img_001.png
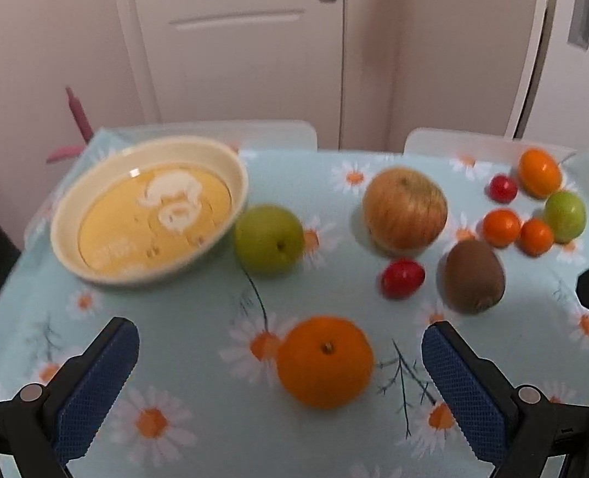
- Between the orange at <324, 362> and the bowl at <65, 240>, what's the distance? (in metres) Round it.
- 0.25 meters
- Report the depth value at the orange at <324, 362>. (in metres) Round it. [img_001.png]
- 0.17 meters
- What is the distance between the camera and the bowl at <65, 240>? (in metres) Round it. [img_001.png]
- 0.26 meters
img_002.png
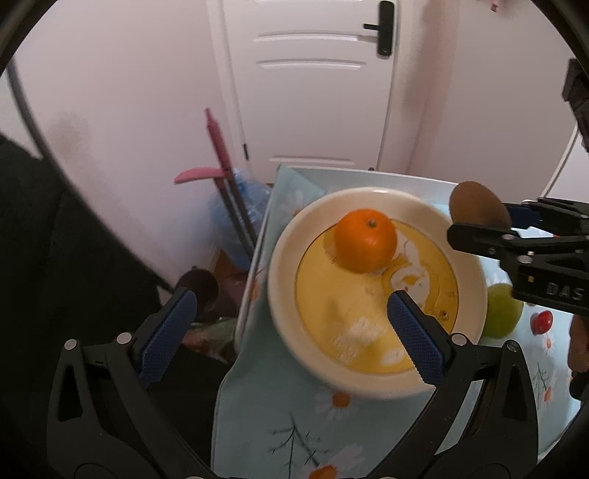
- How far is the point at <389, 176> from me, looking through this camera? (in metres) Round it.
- 0.24 meters
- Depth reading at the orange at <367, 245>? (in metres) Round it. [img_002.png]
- 0.17 meters
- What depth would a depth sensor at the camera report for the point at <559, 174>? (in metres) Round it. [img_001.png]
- 0.30 meters
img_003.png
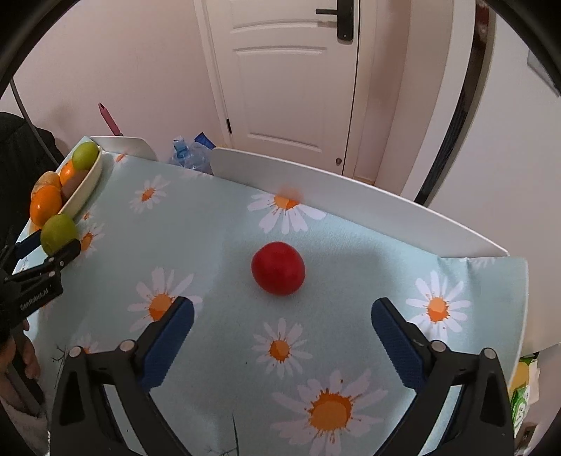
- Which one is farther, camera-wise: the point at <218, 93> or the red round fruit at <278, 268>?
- the point at <218, 93>
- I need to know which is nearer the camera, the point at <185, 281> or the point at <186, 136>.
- the point at <185, 281>
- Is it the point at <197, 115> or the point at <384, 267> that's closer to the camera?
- the point at <384, 267>
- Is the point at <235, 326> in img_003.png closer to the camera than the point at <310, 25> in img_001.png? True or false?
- true
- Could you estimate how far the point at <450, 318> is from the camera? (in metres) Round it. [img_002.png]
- 0.16 meters
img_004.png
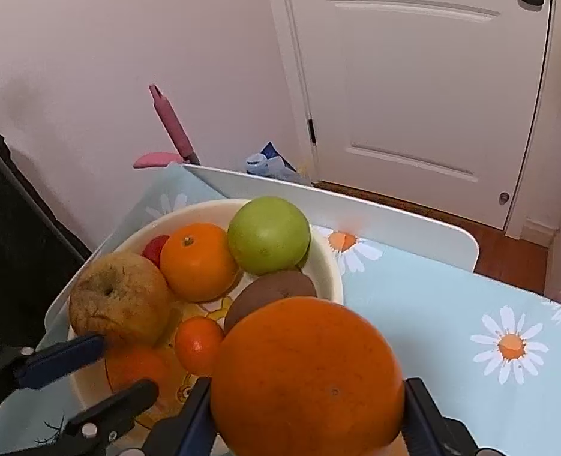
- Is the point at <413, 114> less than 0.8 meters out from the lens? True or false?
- false
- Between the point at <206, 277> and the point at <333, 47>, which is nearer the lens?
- the point at <206, 277>
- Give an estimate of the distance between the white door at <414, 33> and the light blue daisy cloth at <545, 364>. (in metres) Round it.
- 0.98 meters
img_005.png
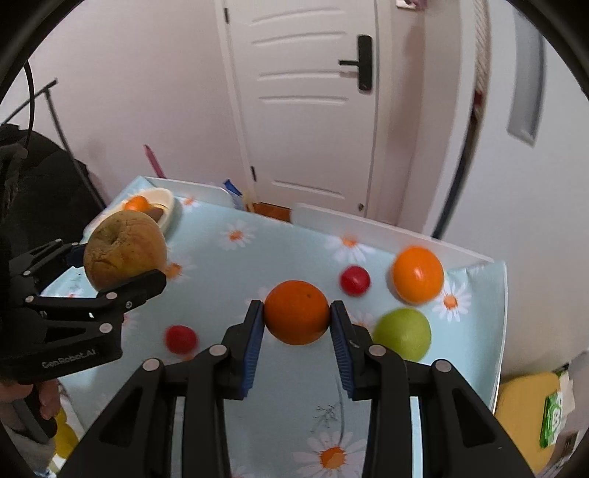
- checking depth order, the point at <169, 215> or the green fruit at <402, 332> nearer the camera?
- the green fruit at <402, 332>
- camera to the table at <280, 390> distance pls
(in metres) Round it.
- 0.17 meters
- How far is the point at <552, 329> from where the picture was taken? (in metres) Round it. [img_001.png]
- 0.21 meters
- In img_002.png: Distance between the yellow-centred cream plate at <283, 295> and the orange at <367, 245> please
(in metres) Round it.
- 0.08 meters
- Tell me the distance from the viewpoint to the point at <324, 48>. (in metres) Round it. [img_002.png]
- 0.75 meters
